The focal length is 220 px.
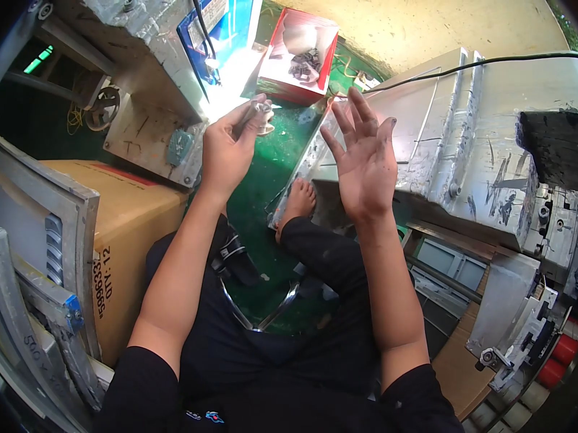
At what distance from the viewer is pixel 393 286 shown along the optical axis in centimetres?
27.2

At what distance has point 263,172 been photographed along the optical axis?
33.68 inches

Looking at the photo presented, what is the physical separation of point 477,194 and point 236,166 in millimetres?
325

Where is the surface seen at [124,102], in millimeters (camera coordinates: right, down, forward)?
(-597, -417, 557)

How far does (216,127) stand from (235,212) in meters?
0.63

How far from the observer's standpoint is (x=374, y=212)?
249 millimetres

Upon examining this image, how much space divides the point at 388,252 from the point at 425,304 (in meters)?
0.55

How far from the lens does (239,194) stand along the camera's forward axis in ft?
2.81

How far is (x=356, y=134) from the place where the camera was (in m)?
0.28

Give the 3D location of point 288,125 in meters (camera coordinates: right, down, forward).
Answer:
(-0.002, -0.368, 0.845)

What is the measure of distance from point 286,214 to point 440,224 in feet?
1.60

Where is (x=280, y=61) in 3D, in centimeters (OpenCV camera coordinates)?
(-3.4, -56.0, 65.8)

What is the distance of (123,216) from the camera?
312 millimetres

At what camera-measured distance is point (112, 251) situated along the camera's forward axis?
263mm

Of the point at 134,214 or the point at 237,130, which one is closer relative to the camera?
the point at 237,130

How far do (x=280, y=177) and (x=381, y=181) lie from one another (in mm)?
680

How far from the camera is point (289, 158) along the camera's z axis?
0.87 m

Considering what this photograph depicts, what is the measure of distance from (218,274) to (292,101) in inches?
29.48

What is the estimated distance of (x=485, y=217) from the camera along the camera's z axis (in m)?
0.19
